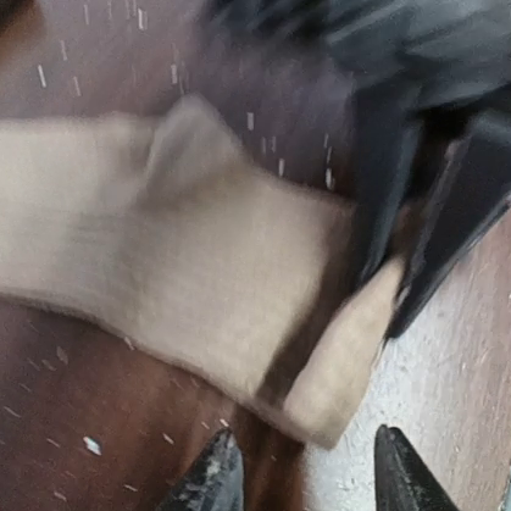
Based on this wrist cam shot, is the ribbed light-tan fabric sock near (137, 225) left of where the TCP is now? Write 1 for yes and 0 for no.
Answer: 1
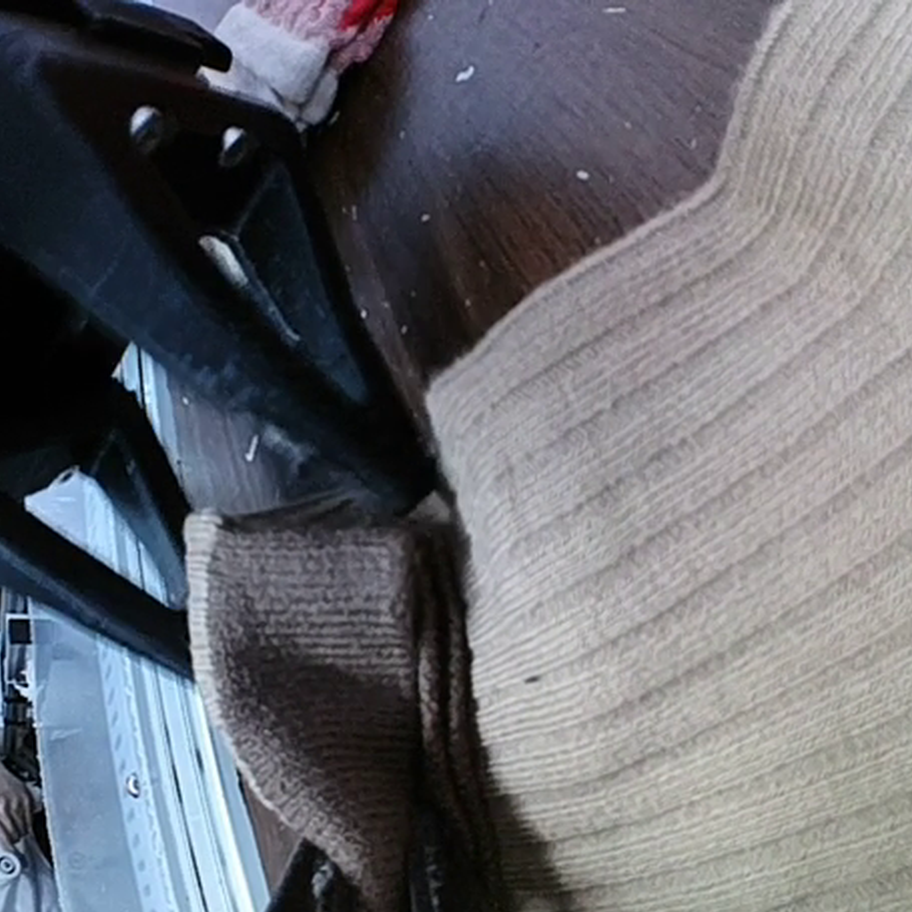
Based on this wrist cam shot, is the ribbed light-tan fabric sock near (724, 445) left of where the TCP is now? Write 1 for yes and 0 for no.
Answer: 0
